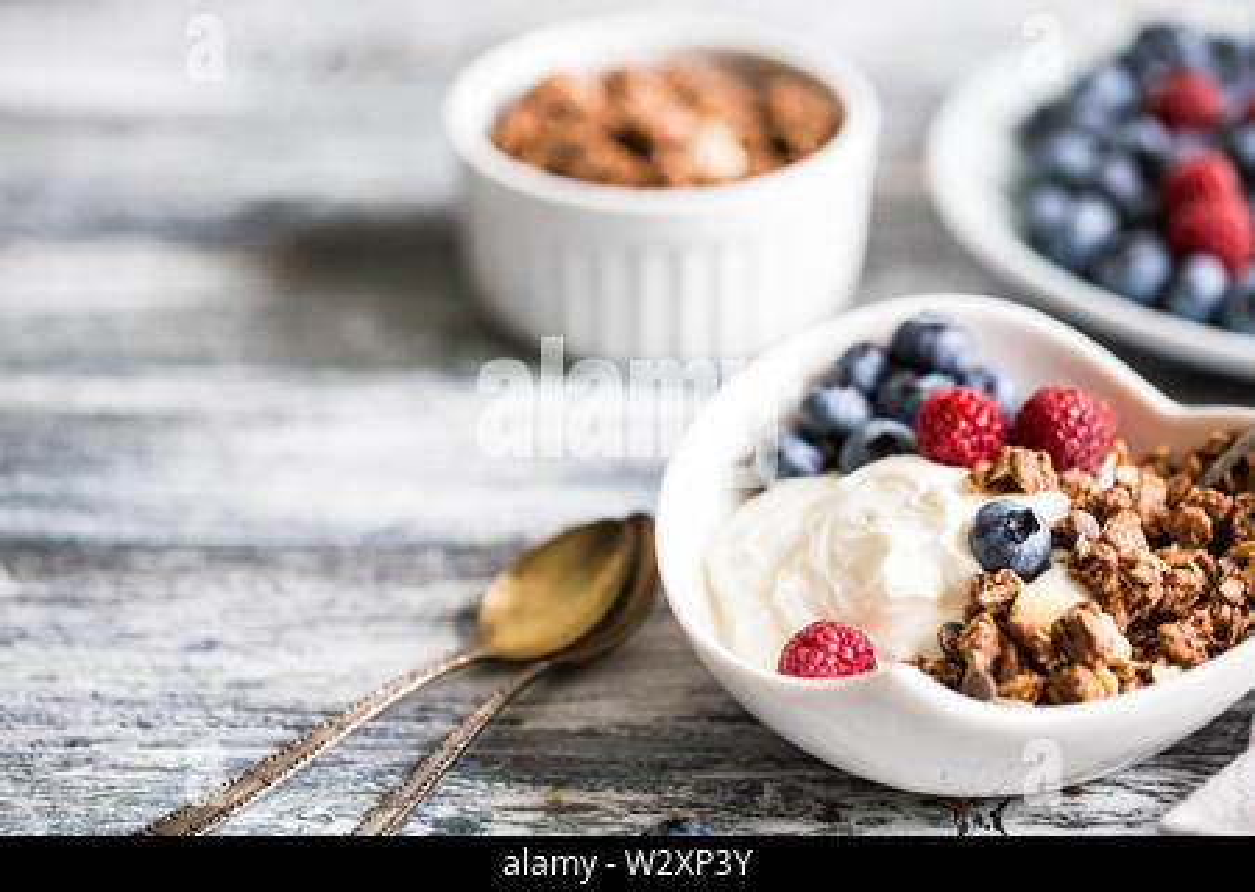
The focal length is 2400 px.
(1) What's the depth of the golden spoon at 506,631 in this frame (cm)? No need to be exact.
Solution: 44 centimeters
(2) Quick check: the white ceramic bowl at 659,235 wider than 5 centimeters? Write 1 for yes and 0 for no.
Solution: 1
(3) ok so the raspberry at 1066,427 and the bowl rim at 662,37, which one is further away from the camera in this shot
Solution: the bowl rim
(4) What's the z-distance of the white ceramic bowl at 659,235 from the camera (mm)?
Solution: 500 millimeters
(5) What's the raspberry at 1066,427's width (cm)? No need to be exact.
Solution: 2 centimeters
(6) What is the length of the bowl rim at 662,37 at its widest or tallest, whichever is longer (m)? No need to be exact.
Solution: 0.10 meters
